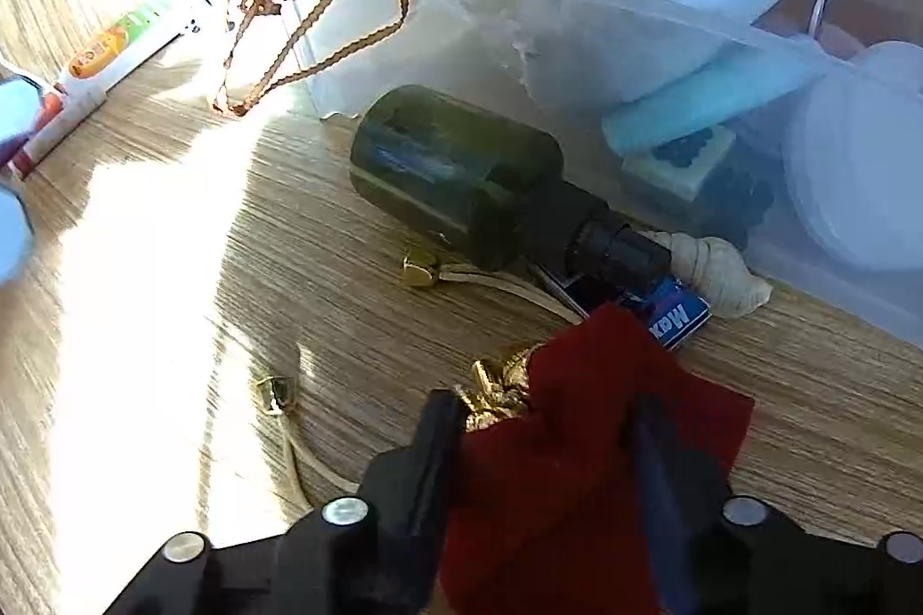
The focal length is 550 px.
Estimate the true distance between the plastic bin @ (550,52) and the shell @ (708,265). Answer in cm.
The distance is about 7.0 cm.
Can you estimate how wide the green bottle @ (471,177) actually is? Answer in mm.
About 39 mm across.
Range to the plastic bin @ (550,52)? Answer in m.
Its depth is about 0.134 m.
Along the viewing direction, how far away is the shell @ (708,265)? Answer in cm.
It's 14.2 cm away.
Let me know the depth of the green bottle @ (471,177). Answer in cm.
That's 13.5 cm.
